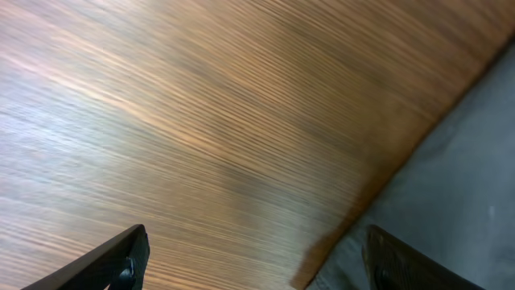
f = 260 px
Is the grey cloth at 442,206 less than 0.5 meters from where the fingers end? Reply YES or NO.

YES

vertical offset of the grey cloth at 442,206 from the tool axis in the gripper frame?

down by 0.065 meters

